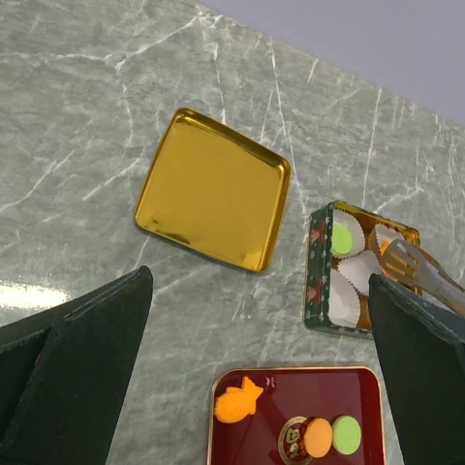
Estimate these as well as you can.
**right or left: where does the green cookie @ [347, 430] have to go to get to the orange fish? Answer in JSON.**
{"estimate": "left"}

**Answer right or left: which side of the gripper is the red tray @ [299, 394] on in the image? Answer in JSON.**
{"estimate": "right"}

